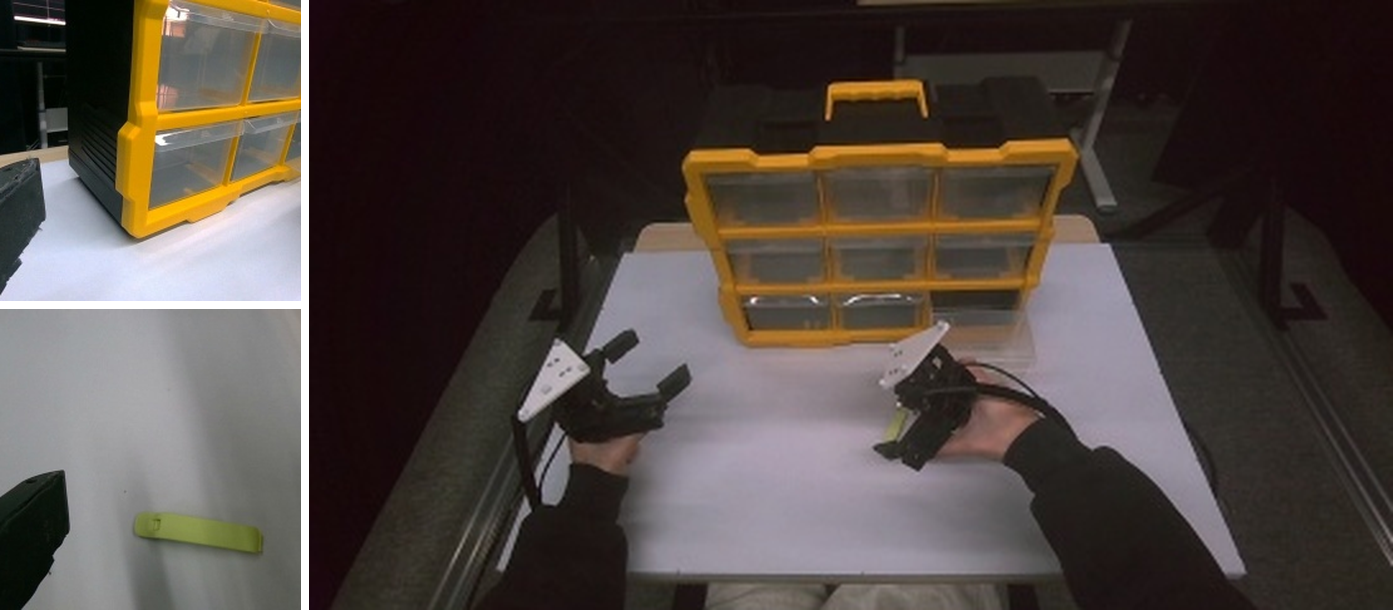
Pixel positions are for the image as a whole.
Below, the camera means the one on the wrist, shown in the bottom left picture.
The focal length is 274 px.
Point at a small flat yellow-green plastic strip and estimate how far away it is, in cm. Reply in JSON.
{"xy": [198, 534], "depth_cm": 14.0}
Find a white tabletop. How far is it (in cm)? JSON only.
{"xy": [97, 403], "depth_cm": 17.2}
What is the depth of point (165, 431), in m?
0.169
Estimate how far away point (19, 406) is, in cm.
16.9
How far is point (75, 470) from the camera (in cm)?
15.6
